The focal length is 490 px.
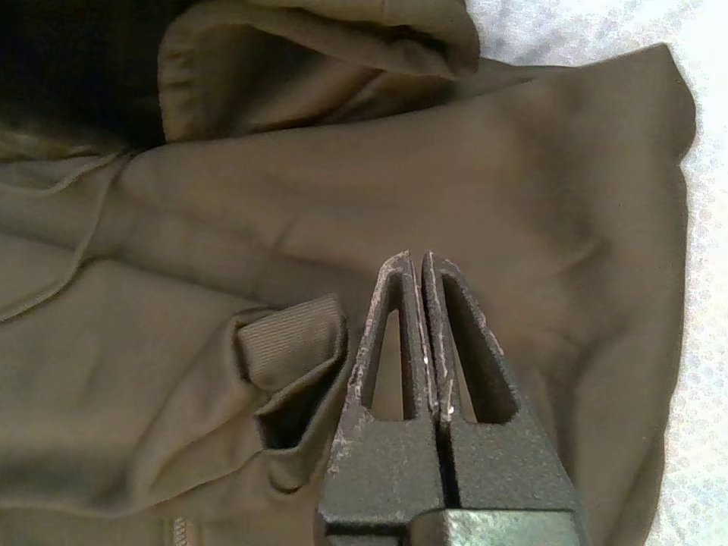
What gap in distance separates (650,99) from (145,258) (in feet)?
0.911

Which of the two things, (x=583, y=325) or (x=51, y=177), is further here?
(x=51, y=177)

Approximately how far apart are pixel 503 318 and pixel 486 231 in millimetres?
43

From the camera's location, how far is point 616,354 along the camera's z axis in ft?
0.693

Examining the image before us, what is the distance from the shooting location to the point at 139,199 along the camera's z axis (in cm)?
28.4

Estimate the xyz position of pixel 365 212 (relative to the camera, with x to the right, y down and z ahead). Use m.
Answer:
(0.001, -0.031, 0.253)

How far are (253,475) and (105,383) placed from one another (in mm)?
99

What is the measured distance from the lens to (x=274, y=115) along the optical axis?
10.71 inches

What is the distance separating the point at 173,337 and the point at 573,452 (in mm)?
212

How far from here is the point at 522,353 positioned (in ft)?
0.734

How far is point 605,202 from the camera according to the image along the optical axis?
214 mm

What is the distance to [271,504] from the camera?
0.258 meters

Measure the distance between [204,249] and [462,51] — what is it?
6.89 inches

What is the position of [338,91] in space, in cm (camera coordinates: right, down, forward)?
(-1.3, -9.6, 25.8)

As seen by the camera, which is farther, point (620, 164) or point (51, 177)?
point (51, 177)

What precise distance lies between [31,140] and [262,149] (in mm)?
140

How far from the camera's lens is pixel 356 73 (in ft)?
0.821

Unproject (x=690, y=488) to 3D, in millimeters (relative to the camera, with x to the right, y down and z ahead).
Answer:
(156, 103, 223)

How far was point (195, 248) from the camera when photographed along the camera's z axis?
0.917 feet

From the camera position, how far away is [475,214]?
0.238 m
